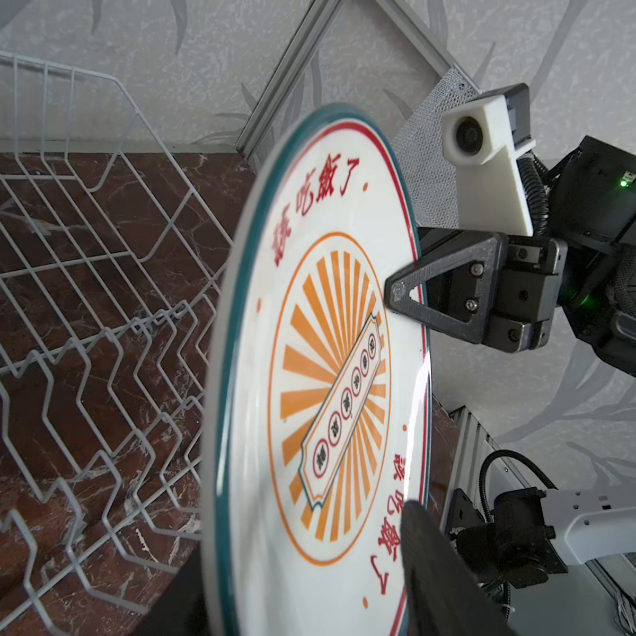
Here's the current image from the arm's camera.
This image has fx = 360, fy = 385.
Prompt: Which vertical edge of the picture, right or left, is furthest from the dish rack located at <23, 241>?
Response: right

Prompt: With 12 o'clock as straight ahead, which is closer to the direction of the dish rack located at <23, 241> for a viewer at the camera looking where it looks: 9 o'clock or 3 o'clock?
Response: 9 o'clock

